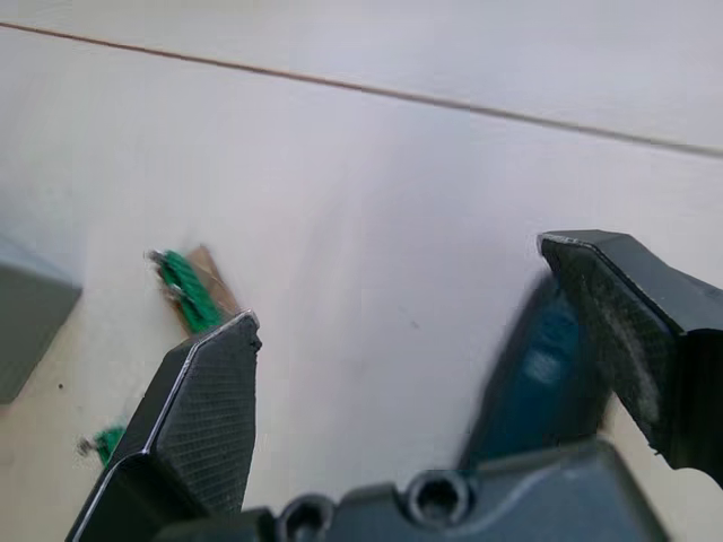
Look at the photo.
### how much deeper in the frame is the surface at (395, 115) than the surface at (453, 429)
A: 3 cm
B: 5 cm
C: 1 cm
B: 5 cm

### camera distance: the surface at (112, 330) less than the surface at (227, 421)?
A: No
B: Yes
A: No

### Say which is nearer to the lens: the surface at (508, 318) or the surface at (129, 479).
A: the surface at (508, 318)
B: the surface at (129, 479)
B: the surface at (129, 479)

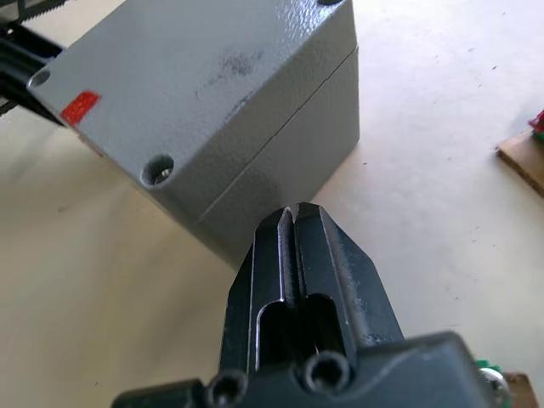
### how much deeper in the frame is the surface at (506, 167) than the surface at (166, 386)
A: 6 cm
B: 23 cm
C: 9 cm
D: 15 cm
A: 6 cm

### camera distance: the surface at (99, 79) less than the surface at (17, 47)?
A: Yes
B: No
A: Yes

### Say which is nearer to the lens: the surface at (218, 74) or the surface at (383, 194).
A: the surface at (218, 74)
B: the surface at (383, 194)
A: the surface at (218, 74)

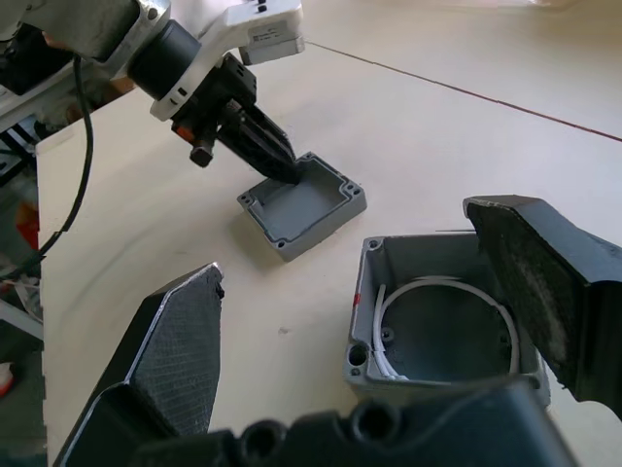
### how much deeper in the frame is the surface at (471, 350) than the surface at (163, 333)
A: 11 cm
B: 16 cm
A: 11 cm

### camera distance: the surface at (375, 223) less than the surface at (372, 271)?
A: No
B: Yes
A: No

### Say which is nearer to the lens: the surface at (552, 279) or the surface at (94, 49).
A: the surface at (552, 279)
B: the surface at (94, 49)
A: the surface at (552, 279)

